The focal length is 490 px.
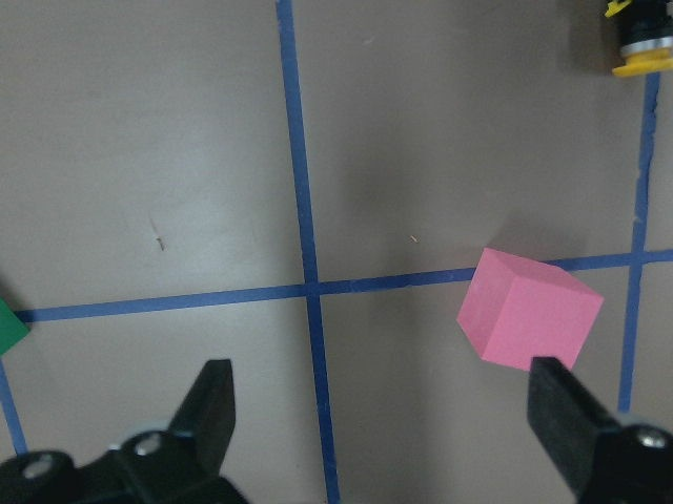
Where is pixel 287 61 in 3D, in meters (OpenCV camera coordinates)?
(-0.037, -0.122, 0.317)

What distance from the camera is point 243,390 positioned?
38.2cm

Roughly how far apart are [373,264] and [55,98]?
23.9cm

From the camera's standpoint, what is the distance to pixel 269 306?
0.36 meters

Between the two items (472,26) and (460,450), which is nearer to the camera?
(472,26)

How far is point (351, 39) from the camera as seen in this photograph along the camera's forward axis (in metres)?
0.32

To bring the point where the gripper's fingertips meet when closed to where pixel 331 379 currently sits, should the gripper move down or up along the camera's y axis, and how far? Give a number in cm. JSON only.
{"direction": "down", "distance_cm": 6.2}

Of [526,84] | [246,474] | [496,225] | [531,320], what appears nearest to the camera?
[531,320]

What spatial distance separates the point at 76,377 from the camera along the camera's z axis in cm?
37.4

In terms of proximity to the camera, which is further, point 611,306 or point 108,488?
point 611,306

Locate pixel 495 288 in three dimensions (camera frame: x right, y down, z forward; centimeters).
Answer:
(9.8, 2.5, 32.0)

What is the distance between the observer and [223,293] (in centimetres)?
35.9

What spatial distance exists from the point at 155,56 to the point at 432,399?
0.32 meters

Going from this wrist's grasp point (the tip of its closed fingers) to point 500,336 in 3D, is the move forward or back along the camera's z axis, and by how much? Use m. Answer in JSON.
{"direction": "forward", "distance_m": 0.147}

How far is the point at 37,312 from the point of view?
1.176ft

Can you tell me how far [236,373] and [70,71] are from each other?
237mm

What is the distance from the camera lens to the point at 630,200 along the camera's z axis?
13.74 inches

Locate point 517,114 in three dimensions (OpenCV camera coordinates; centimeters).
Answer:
(11.6, -9.1, 33.1)

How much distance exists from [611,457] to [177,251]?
1.009 feet

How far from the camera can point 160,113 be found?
1.061 ft

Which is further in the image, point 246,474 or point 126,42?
point 246,474

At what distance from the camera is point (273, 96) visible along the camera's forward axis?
32.3cm

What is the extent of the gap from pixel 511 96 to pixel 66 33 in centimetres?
28.9

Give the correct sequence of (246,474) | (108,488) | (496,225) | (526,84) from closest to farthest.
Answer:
(108,488)
(526,84)
(496,225)
(246,474)

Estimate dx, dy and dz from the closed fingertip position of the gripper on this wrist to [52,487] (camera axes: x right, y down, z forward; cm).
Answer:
(-6.5, 0.5, -7.0)

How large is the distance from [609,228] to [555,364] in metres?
0.26

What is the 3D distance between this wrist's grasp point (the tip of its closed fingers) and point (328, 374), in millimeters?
230
